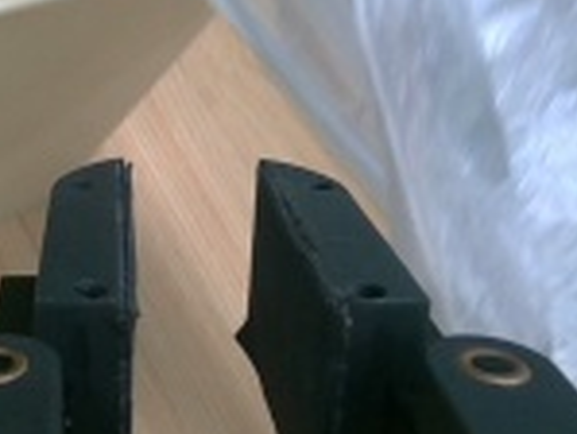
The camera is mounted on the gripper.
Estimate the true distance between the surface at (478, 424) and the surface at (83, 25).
Around 11.8 centimeters
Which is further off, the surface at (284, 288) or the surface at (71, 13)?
The surface at (71, 13)
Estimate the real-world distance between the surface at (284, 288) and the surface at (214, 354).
Around 21.1 centimeters
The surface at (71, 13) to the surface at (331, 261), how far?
Around 8.9 centimeters
